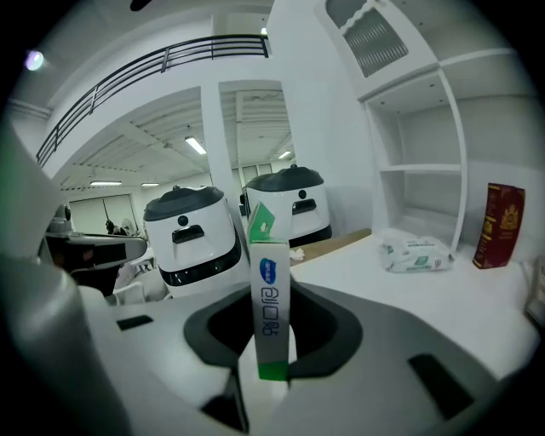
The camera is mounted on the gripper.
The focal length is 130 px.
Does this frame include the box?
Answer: Yes.
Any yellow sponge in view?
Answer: No.
